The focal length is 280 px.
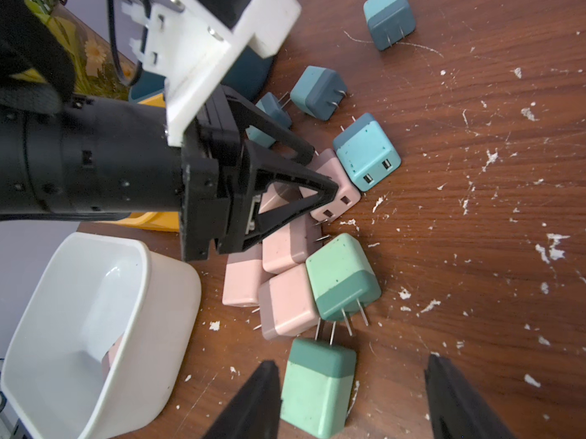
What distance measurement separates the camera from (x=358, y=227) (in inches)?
9.25

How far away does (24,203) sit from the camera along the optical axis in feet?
0.527

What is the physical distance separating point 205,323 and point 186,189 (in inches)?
7.62

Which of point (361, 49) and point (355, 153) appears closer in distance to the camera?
point (355, 153)

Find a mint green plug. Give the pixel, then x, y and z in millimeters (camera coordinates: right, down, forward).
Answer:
[316,386], at (16, 99, 179)

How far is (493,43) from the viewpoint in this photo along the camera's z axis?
0.216m

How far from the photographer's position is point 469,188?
0.186 metres

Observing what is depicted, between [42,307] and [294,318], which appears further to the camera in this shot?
[42,307]

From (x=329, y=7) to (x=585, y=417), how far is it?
0.496m

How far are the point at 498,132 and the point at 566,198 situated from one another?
0.216 ft

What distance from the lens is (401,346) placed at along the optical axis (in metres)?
0.179

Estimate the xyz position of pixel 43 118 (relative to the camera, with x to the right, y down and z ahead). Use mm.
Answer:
(-113, -44, 153)

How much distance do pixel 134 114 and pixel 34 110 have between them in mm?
38

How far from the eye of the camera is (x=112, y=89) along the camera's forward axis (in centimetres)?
50.7

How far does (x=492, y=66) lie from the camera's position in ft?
0.684

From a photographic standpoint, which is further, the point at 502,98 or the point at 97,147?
the point at 502,98

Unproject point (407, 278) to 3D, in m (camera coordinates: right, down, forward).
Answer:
(0.084, 0.040, 0.192)

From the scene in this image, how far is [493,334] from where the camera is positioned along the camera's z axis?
148mm
